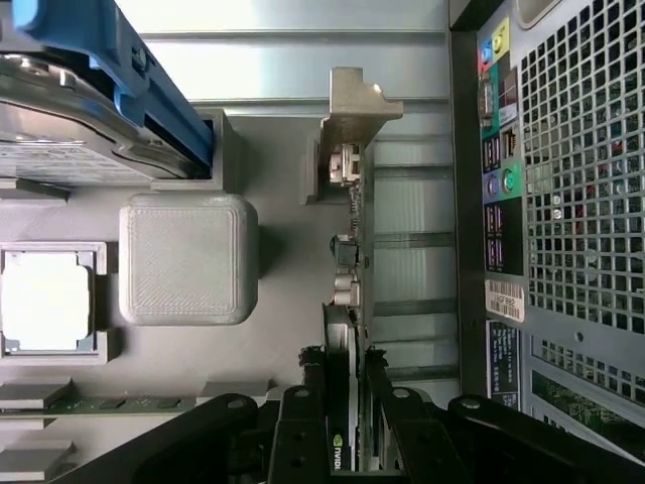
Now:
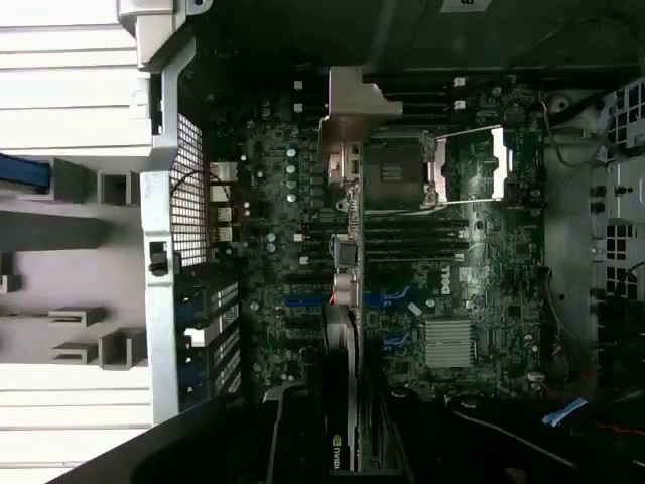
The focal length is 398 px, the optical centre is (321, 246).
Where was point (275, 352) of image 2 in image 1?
hidden
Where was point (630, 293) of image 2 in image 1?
out of view
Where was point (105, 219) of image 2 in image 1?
[278, 226]
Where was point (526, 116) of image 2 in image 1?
out of view
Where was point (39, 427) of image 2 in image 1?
out of view
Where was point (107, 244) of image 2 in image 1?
[282, 270]
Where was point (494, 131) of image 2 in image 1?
out of view
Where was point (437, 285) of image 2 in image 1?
out of view
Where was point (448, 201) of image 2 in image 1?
out of view
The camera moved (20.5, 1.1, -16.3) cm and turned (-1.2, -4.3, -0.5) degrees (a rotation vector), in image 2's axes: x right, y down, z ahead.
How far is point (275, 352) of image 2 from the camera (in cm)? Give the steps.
Same point in image 1: hidden, so can't triangulate
Depth by eye ≈ 37.3 cm
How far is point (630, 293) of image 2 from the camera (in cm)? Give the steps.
Same point in image 1: out of view, so can't triangulate
Depth by eye ≈ 34.1 cm
